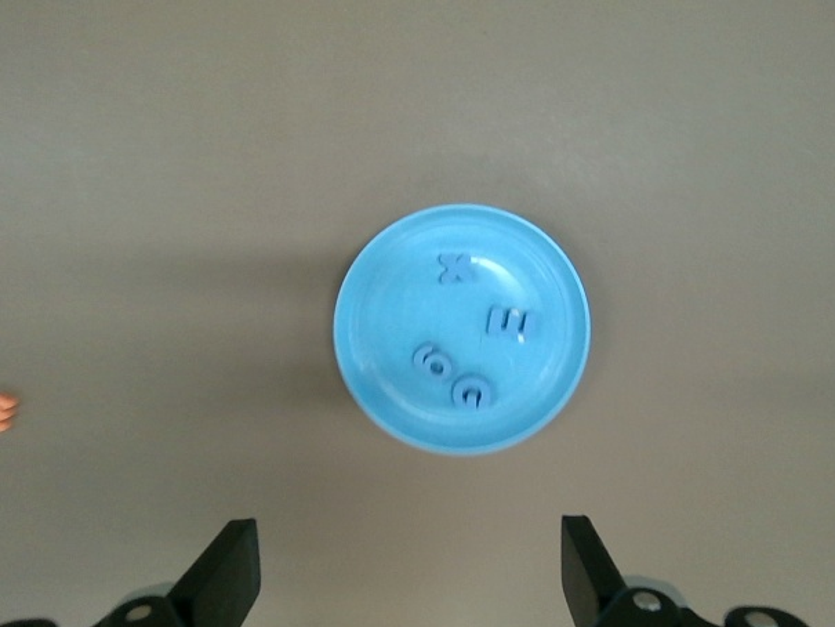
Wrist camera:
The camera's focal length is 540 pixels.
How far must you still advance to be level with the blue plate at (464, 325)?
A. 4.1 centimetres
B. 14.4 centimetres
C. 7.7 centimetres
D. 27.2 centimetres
D.
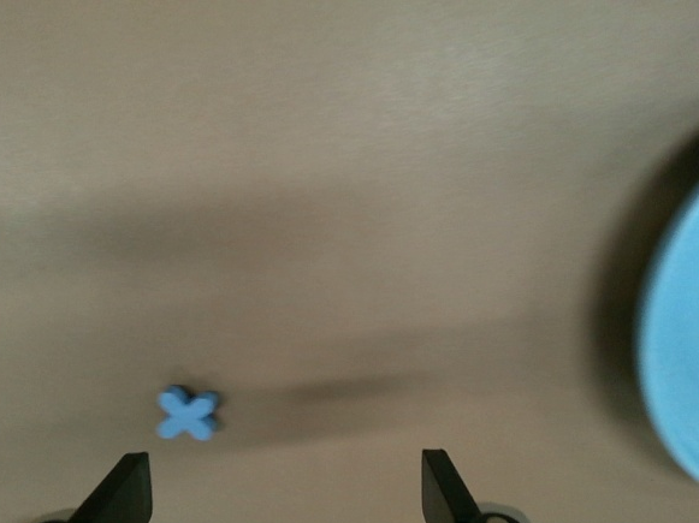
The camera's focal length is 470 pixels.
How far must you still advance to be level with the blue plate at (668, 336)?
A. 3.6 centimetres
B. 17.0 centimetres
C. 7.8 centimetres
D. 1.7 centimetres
A.
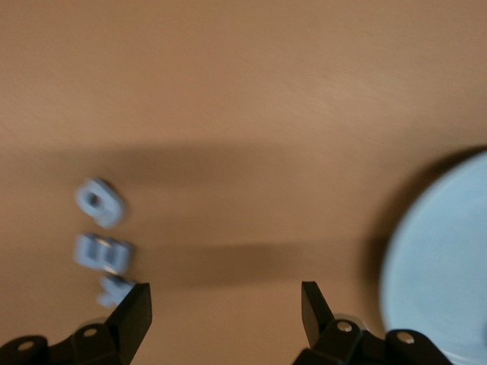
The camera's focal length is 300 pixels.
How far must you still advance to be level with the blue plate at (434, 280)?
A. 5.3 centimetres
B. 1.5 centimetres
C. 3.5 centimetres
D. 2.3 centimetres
A.
